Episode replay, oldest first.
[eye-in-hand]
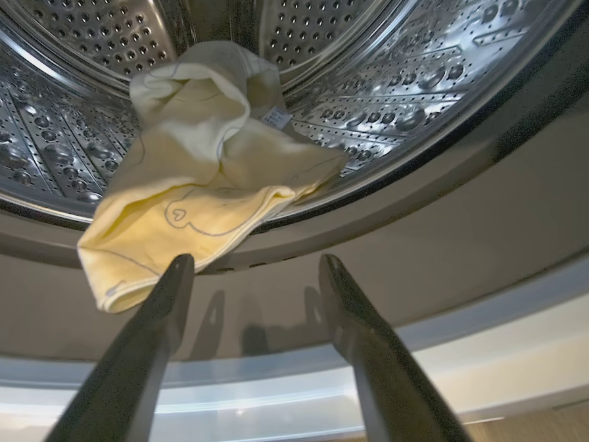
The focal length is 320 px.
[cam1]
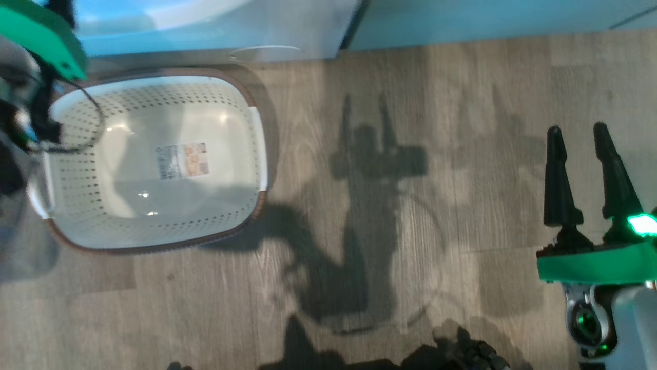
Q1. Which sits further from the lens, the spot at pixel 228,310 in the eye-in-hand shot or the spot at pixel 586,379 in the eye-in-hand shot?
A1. the spot at pixel 586,379 in the eye-in-hand shot

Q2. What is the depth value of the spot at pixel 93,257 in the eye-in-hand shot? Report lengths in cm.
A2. roughly 11.8 cm

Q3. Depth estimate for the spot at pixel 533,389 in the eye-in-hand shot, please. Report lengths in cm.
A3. roughly 16.5 cm

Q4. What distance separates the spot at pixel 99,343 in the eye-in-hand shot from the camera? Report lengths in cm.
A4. roughly 12.2 cm

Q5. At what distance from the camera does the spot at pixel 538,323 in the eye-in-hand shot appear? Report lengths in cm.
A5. roughly 13.8 cm

